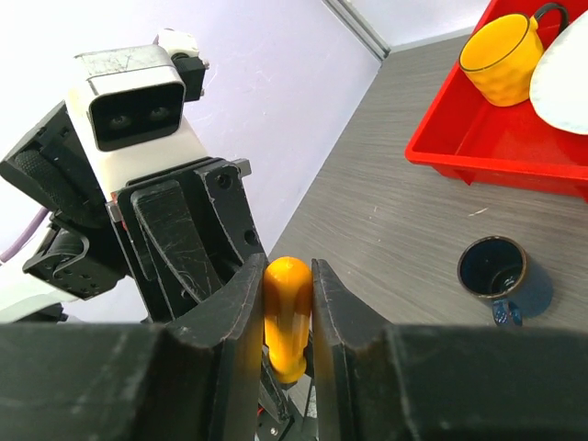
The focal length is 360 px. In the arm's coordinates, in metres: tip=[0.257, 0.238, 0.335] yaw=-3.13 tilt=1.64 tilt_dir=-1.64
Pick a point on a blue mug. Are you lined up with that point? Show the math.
Blue mug: at (497, 271)
Going straight down, the gripper lands at: (571, 428)
Offset right in the image: about 0.011 m (measured parallel to the ground, though from here the point appears left of the landing spot)
Offset up in the image: about 0.141 m
Image right, in the arm's axes = (cos(yaw), sin(yaw)) = (cos(-3.13), sin(-3.13)) = (-1.000, -0.012)
Image up, in the arm's axes = (-sin(yaw), cos(yaw)) = (0.012, -1.000)
Move = offset right * image right + offset up * image up = 0.011 * (-1.000, -0.012) + 0.141 * (0.012, -1.000) = (-0.009, -0.141) m
Goal = tip + move = (0.257, 0.238) + (-0.009, -0.141) = (0.248, 0.097) m
Length of the move = sqrt((-0.009)^2 + (-0.141)^2) = 0.141 m
Lined up (within 0.02 m)? 0.141 >= 0.02, so no
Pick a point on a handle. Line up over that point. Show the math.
Handle: at (507, 314)
Going straight down, the gripper lands at: (571, 428)
Offset right in the image: about 0.010 m (measured parallel to the ground, though from here the point appears left of the landing spot)
Offset up in the image: about 0.074 m
Image right, in the arm's axes = (cos(yaw), sin(yaw)) = (cos(-3.13), sin(-3.13)) = (-1.000, -0.012)
Image up, in the arm's axes = (-sin(yaw), cos(yaw)) = (0.012, -1.000)
Move = offset right * image right + offset up * image up = 0.010 * (-1.000, -0.012) + 0.074 * (0.012, -1.000) = (-0.009, -0.074) m
Goal = tip + move = (0.257, 0.238) + (-0.009, -0.074) = (0.248, 0.164) m
Length of the move = sqrt((-0.009)^2 + (-0.074)^2) = 0.075 m
Already lined up (within 0.02 m)? 0.075 >= 0.02, so no
